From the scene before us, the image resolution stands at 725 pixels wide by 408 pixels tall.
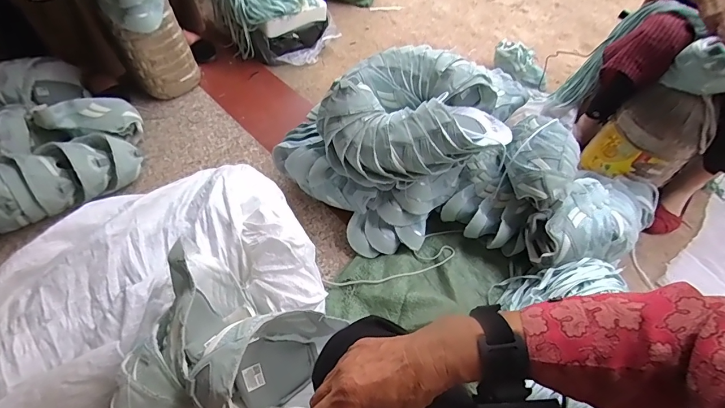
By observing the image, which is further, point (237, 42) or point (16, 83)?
point (237, 42)

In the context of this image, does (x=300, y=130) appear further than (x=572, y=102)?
No

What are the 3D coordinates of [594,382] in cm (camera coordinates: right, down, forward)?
(17.3, 13.4, 28.6)

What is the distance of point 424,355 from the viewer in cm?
30.6

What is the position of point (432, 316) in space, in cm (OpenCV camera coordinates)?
(14.2, 22.6, 77.4)

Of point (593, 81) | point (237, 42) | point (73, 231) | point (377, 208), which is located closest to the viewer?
point (73, 231)

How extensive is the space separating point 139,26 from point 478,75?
908 millimetres

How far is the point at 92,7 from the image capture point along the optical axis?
101.6 cm

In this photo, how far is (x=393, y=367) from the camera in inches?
12.11

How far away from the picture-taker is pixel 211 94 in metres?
1.274

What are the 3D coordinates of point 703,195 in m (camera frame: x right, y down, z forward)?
(1.138, -0.029, 1.278)

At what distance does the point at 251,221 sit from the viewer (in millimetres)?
701

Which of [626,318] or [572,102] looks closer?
[626,318]

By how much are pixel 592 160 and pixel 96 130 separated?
1345mm

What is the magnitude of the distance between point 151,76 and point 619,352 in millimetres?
1325

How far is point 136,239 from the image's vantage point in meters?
0.684

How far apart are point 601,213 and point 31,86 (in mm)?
1570

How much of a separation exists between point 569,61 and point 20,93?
194.3 cm

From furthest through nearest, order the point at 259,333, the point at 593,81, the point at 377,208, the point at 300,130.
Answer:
the point at 593,81
the point at 300,130
the point at 377,208
the point at 259,333

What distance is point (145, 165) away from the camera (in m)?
1.082

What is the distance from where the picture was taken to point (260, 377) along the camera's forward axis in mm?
468

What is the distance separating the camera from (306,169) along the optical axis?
0.921 metres

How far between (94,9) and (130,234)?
0.729 metres
